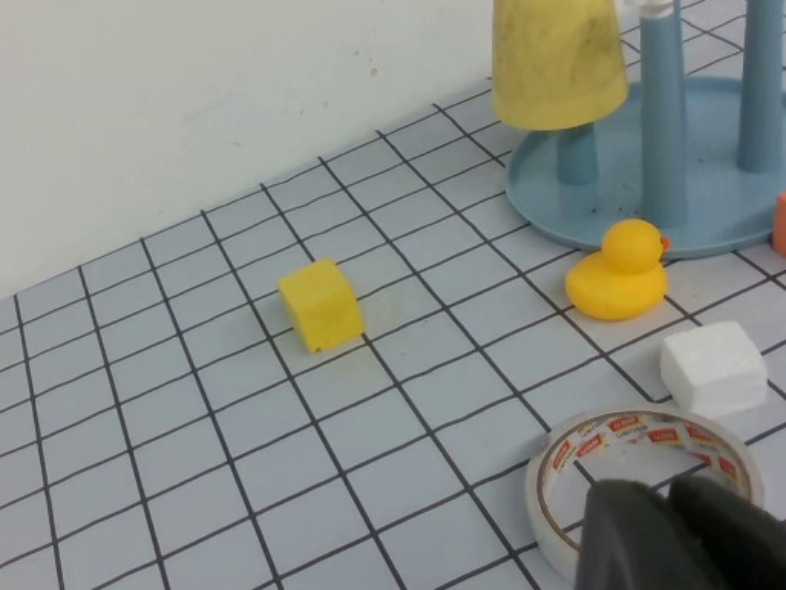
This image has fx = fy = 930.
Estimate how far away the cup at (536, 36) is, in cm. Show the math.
Real size ≈ 6.7 cm
Endpoints: (493, 41), (617, 27)
Size in pixels = √((617 - 493)² + (41 - 27)²) = 125 px
Distance = focal length × real size / size in pixels = 930 × 6.7 / 125 = 49.8 cm
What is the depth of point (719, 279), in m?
0.492
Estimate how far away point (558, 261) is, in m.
0.538
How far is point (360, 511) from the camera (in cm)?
43.7
